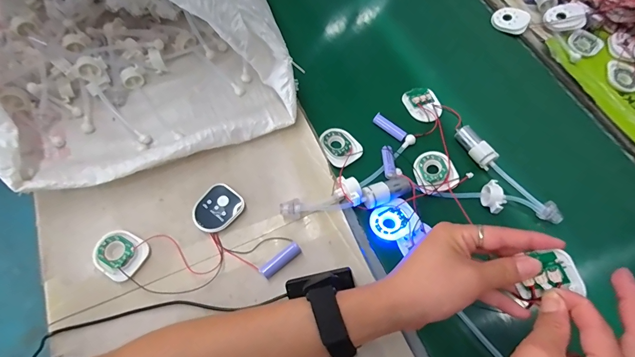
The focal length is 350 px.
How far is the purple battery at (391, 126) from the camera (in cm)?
47.6
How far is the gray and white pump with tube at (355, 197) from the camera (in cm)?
41.2
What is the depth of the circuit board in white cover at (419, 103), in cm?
49.9
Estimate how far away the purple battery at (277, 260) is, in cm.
38.6
